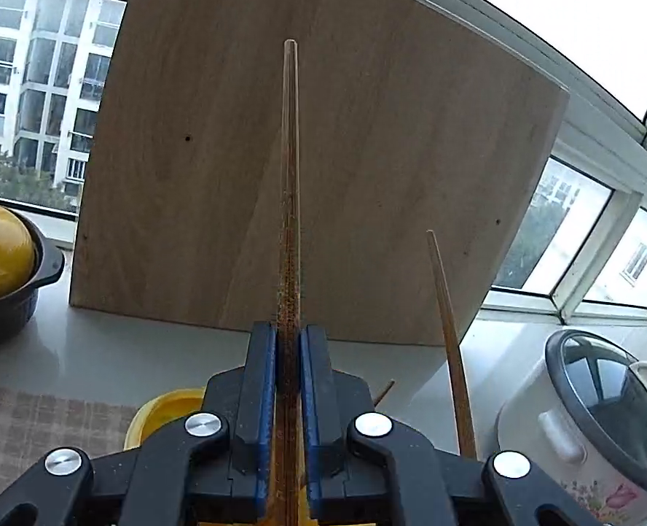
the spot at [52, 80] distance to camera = 42 cm
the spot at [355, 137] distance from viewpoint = 45 cm
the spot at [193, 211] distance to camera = 43 cm
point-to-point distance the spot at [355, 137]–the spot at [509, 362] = 48 cm
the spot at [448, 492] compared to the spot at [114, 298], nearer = The spot at [448, 492]
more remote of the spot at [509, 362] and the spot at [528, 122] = The spot at [509, 362]
